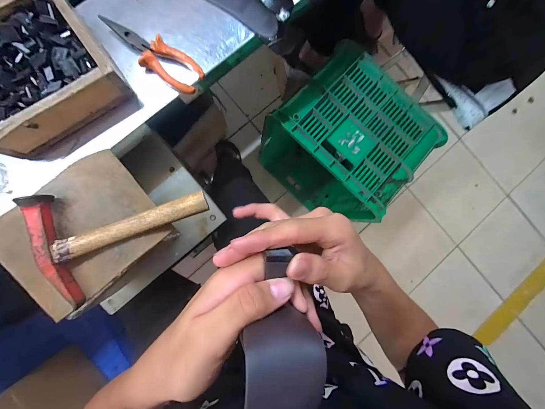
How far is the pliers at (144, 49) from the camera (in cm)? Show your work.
Edge pixels: (98, 15), (195, 92)
Actual span across the view ≈ 18.5 cm
Span in pixels = √((195 - 98)² + (92 - 15)²) = 124 px
Focal length ≈ 240 px
Distance from the camera = focal length · actual span / span in pixels = 240 · 18.5 / 124 = 35.8 cm
